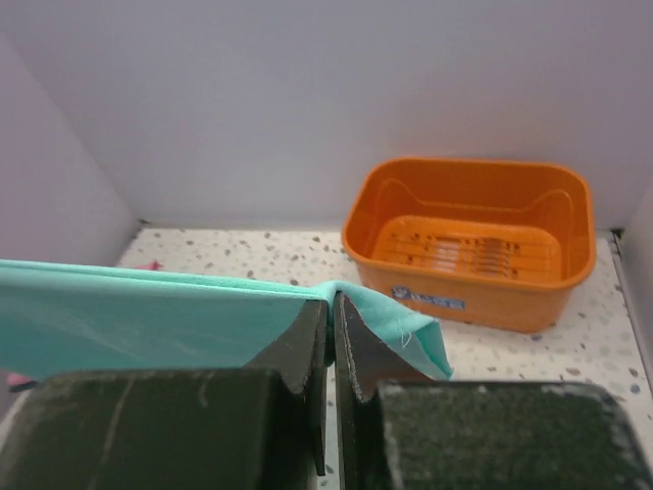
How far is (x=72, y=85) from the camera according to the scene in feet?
2.709

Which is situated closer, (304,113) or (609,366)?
(609,366)

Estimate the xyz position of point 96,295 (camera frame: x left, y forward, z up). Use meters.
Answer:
(0.103, 0.173, -0.019)

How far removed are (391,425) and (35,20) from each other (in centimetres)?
100.2

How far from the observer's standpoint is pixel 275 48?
2.217 ft

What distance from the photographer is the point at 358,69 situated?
67.3 centimetres

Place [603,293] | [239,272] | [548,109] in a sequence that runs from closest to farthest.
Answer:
[548,109] < [603,293] < [239,272]

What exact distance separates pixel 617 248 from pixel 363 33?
61.3cm

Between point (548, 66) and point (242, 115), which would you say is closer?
point (548, 66)

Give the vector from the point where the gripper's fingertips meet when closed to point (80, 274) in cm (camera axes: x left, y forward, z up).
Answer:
(10.7, 2.0, 0.8)

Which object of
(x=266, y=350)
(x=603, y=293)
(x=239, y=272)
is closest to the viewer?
(x=266, y=350)

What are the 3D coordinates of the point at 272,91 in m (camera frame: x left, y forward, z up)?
(0.114, 0.738, 0.295)

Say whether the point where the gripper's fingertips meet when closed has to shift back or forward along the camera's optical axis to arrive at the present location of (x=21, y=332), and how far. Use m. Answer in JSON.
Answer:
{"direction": "forward", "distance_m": 0.045}

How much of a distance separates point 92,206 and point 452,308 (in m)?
0.887

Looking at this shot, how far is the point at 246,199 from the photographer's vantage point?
0.966m

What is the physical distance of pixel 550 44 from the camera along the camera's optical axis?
0.580 metres

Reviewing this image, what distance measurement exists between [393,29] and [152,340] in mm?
597

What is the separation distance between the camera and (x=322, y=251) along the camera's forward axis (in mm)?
897

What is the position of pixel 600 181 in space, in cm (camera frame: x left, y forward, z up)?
(-48.5, 72.4, 12.8)

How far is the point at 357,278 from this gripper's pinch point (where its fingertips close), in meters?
0.681

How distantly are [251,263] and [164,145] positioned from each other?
0.329m

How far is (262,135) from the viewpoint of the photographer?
32.06 inches

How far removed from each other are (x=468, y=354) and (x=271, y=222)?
0.555 m

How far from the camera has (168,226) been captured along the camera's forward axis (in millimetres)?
1074

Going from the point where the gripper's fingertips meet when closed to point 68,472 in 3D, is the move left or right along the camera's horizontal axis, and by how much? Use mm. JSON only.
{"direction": "left", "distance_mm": 18}

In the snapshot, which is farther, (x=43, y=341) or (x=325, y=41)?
(x=325, y=41)

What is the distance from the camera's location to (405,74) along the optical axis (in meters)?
0.660
